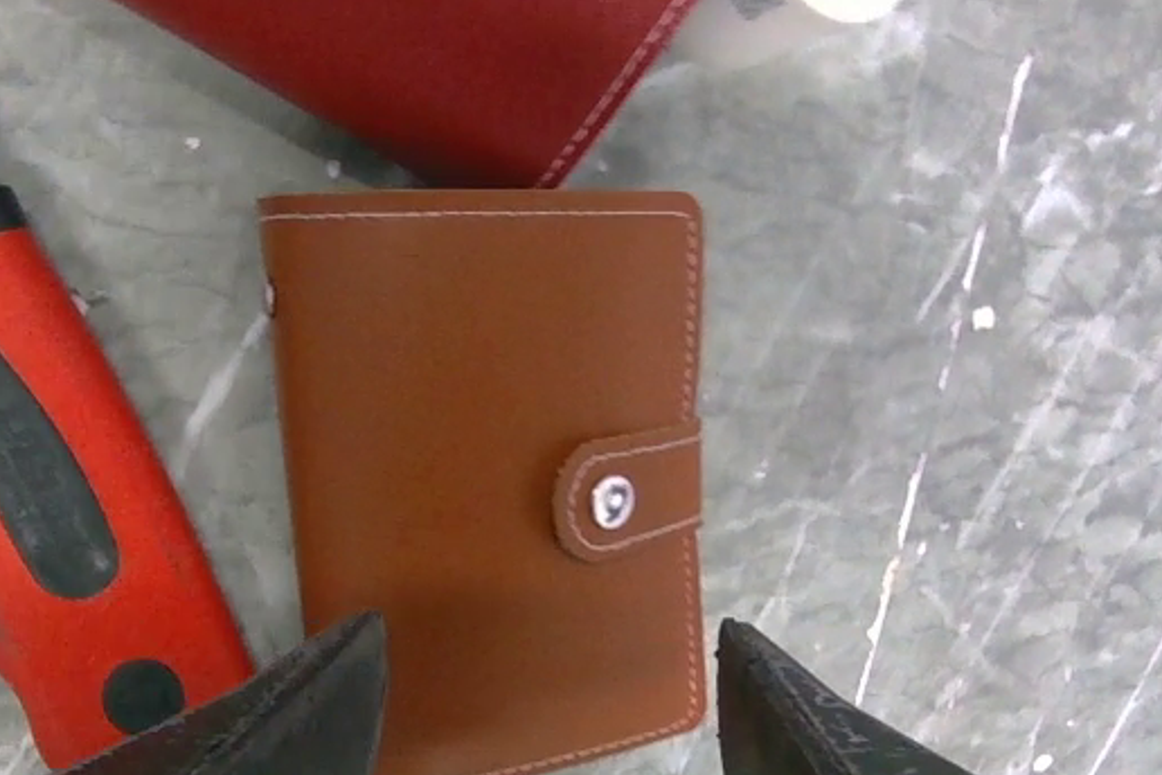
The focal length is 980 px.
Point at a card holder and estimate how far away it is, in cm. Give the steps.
Pixel: (480, 449)
Edges: (289, 498), (699, 484)
Span in the image = √((699 − 289)² + (498 − 484)²) = 410 px
Physical span ≈ 7.4 cm
Distance from the camera = focal length × physical span / span in the image = 980 × 7.4 / 410 = 17.7 cm
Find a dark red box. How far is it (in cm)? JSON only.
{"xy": [422, 43], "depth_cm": 13.8}
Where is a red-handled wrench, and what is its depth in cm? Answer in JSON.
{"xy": [30, 485], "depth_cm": 14.4}
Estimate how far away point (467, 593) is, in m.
0.167
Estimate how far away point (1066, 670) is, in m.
0.294
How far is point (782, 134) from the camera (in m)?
0.207
